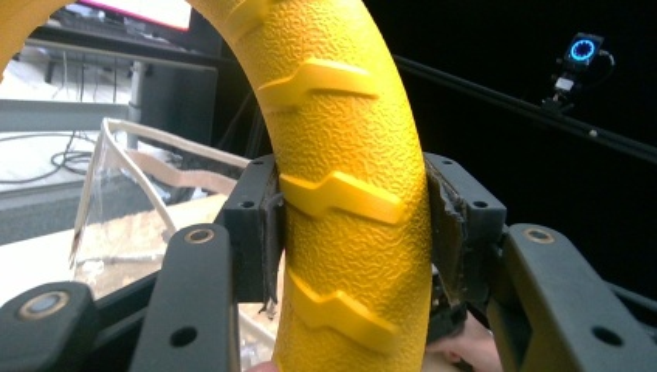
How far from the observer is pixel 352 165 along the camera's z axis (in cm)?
8.3

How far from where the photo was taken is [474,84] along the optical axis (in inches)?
45.05

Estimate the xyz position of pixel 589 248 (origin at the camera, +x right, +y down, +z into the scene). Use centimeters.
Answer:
(85.1, 20.4, 108.7)

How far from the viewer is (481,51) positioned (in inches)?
44.56

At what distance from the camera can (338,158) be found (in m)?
0.083

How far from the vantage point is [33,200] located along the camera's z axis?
1.448 meters

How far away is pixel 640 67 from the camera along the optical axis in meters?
0.935

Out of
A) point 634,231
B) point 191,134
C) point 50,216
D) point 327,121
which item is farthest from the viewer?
point 191,134

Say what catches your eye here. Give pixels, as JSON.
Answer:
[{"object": "clear bag", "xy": [116, 225]}, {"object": "yellow ring", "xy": [349, 192]}]

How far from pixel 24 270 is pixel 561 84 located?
1315mm

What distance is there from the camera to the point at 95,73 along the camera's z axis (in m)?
1.815

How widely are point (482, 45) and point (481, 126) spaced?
26.8 cm

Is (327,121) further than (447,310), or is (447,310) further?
(447,310)

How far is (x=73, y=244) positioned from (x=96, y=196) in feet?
0.341

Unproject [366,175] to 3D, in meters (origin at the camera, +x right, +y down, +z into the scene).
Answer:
(0.009, -0.003, 0.083)

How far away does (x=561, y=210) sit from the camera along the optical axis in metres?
1.104

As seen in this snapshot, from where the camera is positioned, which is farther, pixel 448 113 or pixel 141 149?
pixel 448 113

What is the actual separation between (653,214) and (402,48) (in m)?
0.950
